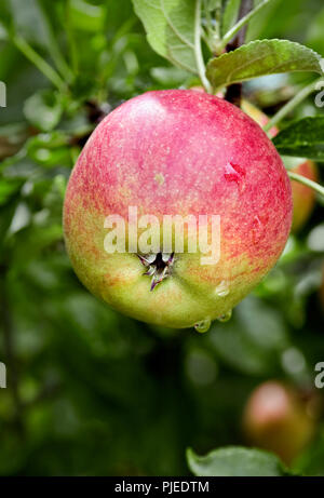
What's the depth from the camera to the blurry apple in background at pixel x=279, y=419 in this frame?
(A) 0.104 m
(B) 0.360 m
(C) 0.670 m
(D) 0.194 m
(C) 0.670 m
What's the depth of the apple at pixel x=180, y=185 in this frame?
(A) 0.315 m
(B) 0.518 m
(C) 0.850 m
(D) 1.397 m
(A) 0.315 m
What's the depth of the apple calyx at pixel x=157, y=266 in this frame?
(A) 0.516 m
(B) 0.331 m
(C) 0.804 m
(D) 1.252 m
(B) 0.331 m
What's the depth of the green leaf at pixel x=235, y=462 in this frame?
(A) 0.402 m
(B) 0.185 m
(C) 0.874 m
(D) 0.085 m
(A) 0.402 m
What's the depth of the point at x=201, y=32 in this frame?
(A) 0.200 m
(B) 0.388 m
(B) 0.388 m
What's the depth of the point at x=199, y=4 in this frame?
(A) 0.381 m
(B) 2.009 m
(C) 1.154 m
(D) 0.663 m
(A) 0.381 m
